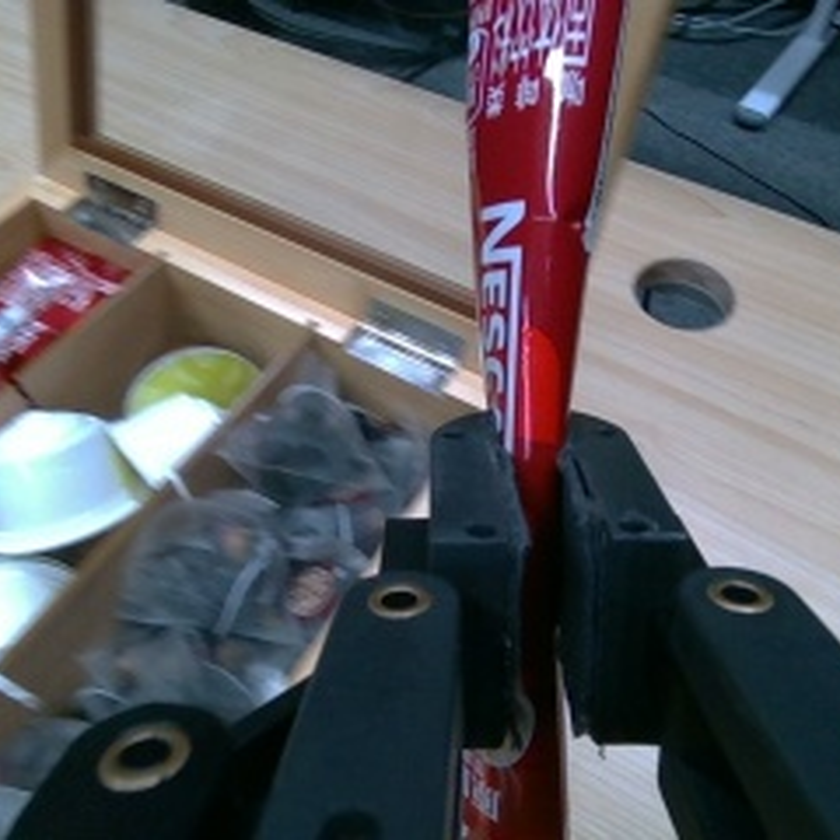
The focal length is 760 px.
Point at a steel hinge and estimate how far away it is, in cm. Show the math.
Position in the image: (404, 344)
Endpoints: (362, 326), (454, 368)
Span in pixels = sqrt((454 - 362)^2 + (368 - 326)^2) = 101 px
Actual span: about 3.5 cm
Depth = focal length * actual span / span in pixels = 760 * 3.5 / 101 = 26.3 cm
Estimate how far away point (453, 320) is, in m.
0.25
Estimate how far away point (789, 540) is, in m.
0.30
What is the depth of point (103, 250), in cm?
29.8
